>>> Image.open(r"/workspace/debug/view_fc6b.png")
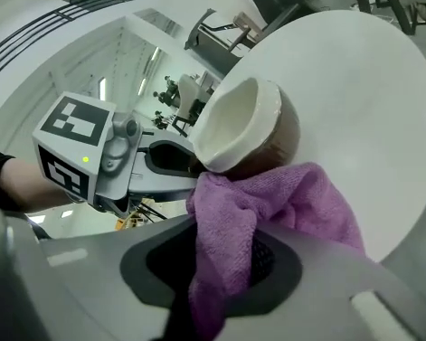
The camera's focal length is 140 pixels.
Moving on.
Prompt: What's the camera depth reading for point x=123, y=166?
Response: 12.8 centimetres

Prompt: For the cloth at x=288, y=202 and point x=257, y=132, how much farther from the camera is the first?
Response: 2.3 centimetres

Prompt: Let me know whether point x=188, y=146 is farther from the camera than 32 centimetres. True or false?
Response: false

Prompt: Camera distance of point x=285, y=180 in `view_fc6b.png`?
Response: 9.5 centimetres

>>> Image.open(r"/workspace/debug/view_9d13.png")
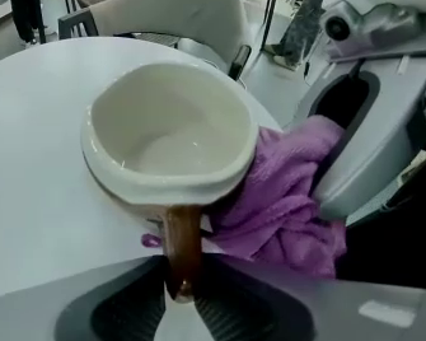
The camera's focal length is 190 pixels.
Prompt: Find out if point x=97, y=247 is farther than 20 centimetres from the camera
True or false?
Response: false

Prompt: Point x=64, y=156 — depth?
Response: 12.1 centimetres

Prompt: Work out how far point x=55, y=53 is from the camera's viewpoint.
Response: 15.2 centimetres

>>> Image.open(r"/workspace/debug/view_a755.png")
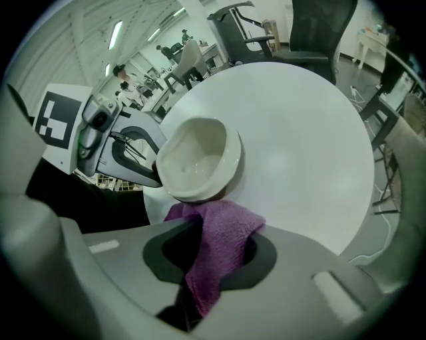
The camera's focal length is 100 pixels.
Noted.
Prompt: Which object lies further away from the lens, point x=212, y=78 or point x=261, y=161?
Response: point x=212, y=78

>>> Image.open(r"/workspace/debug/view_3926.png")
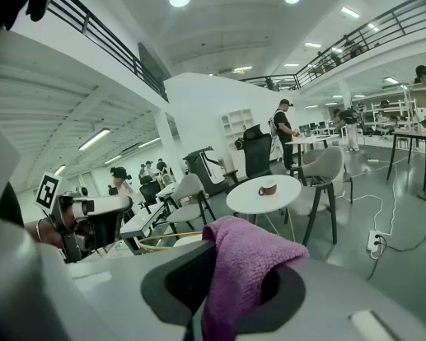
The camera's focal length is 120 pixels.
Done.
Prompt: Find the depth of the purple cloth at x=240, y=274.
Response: 6.5 centimetres

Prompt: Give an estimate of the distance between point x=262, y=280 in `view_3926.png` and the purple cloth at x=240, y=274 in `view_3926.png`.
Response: 1.6 centimetres

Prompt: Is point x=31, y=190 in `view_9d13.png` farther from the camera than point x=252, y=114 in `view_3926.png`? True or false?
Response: false

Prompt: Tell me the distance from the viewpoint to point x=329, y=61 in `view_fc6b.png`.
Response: 9.1 centimetres

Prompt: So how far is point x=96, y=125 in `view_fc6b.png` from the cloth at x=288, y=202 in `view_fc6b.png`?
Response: 18.3 centimetres

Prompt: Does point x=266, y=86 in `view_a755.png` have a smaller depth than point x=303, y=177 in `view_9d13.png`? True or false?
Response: false

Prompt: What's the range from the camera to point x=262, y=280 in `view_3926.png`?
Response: 5.5 centimetres

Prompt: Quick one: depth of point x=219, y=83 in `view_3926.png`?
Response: 394.6 centimetres

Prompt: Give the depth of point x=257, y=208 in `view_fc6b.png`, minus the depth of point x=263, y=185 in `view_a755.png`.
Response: -2.7 centimetres

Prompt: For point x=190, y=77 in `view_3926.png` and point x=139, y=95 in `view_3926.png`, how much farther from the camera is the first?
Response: 150.8 centimetres

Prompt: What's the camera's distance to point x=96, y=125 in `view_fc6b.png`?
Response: 10.2 centimetres

